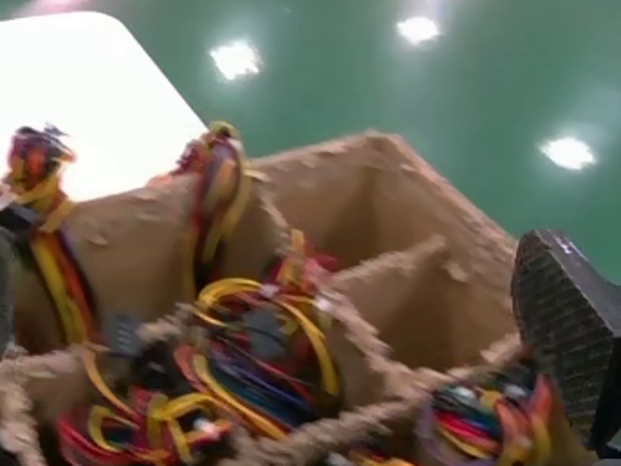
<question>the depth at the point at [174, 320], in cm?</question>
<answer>Estimated at 39.7 centimeters.</answer>
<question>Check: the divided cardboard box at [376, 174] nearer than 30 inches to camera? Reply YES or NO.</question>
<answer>YES</answer>
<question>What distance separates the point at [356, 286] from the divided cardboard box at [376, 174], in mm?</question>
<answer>103 millimeters</answer>
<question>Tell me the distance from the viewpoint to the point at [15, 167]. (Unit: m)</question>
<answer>The point at [15, 167] sits about 0.373 meters away.</answer>
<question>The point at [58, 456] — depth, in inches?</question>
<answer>14.8 inches.</answer>
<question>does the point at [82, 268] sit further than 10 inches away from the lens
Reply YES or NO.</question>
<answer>YES</answer>
